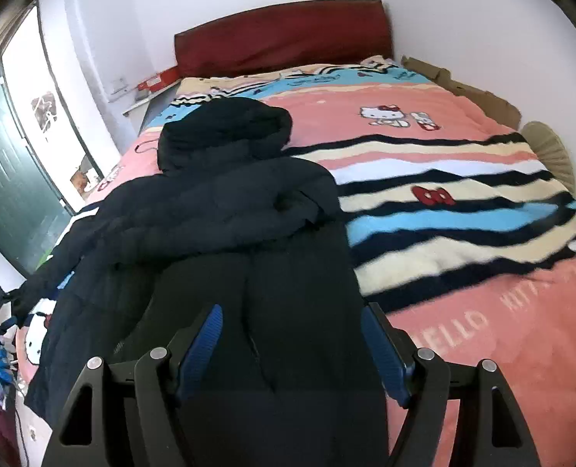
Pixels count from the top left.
range delta the surface at (331, 101) minus the surface at (119, 320) - 54.9 cm
the surface at (120, 201) depth value - 43.5 cm
the surface at (149, 264) z-depth - 30.9 cm
point-to-point distance the surface at (331, 101)–the surface at (283, 78) - 56.4 cm
the surface at (283, 78) distance from viewpoint - 113.9 cm
the surface at (260, 42) depth estimate - 118.9 cm
lens-to-surface at (171, 184) distance - 45.9 cm
